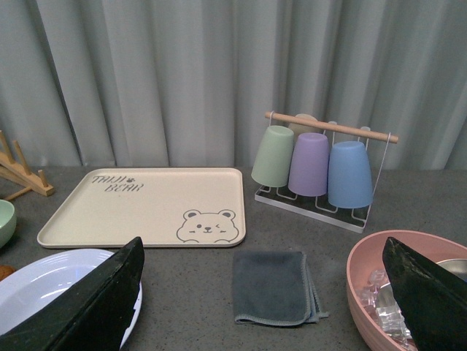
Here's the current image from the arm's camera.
From the hand camera's perspective, the pink bowl at pixel (365, 257) is offset from the gripper centerline by 9.0 inches down.
From the hand camera's perspective, the grey cloth at pixel (273, 287) is offset from the gripper centerline by 11.3 inches down.
From the hand camera's perspective, the plate at pixel (36, 284) is offset from the gripper centerline by 10.6 inches down.
The left-right offset of the pink bowl at pixel (365, 257) with respect to the end effector is 6.9 inches to the right.
